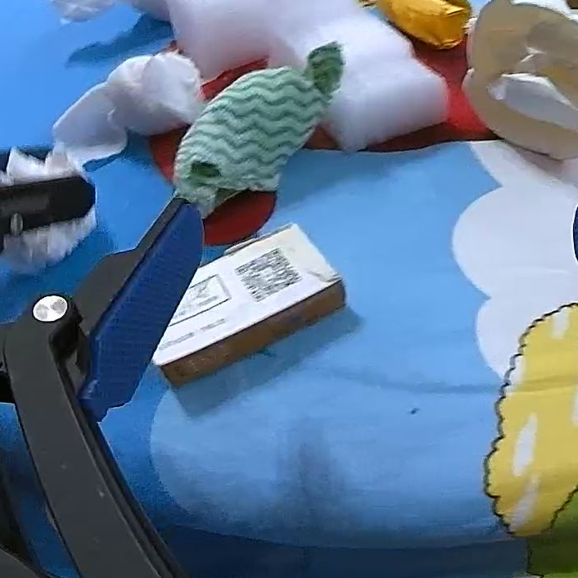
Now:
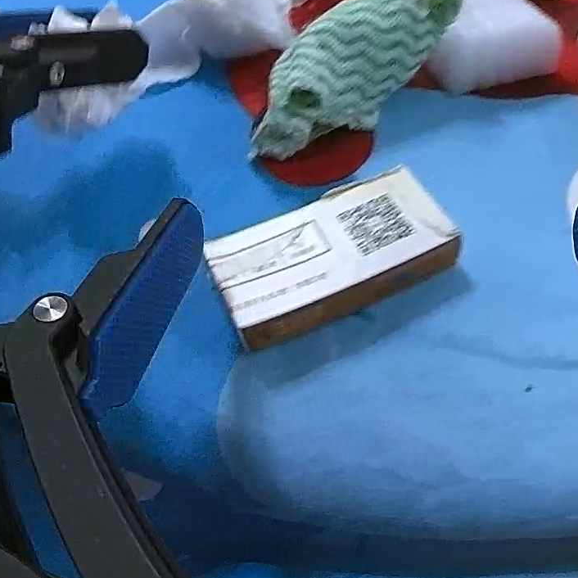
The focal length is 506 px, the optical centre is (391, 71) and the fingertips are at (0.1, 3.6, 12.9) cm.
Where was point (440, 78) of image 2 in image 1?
[335, 138]
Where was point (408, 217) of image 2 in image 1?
[295, 267]
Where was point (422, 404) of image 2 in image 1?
[318, 427]
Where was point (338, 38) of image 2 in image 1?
[233, 114]
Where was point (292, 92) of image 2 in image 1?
[193, 166]
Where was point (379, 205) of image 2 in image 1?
[270, 258]
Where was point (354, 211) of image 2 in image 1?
[249, 264]
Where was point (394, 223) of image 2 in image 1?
[283, 273]
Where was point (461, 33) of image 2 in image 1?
[347, 97]
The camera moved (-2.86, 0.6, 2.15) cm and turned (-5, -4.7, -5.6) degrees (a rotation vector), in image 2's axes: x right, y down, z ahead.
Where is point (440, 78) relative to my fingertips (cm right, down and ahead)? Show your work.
In image 1: (335, 138)
Lens distortion: small
With the camera's turn undone = (335, 138) rotated by (5, 4.7, 5.6) degrees = (373, 90)
Parallax in x = 373 − 440 = -67 px
Pixels from centre = 373 − 391 = -18 px
Depth = (focal length × move right − pixels from centre × move ahead) ÷ parallax = (506 × (-2.86) − (-18) × 2.15) ÷ (-67) = (-1447.16 − (-38.7)) ÷ (-67) = -1408.46 ÷ (-67) = 21.0 cm
Right of the camera = (x − centre x) × depth ÷ focal length = (440 − 391) × 21.0 ÷ 506 = 2.0 cm
Down from the camera = (y − centre y) × depth ÷ focal length = (78 − 71) × 21.0 ÷ 506 = 0.3 cm
Offset = (right, down, depth) − fingertips = (2.0, 0.3, 21.0) − (0.1, 3.6, 12.9) = (1.9, -3.3, 8.1) cm
Between the fingers? no
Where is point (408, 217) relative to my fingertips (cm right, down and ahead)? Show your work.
In image 1: (295, 267)
Lens distortion: too large to triangulate
Depth ≈ 13.9 cm
Right of the camera = (x − centre x) × depth ÷ focal length = (408 − 391) × 13.9 ÷ 506 = 0.5 cm
Down from the camera = (y − centre y) × depth ÷ focal length = (217 − 71) × 13.9 ÷ 506 = 4.0 cm
Offset = (right, down, depth) − fingertips = (0.5, 4.0, 13.9) − (0.1, 3.6, 12.9) = (0.4, 0.4, 1.0) cm
Between the fingers? maybe
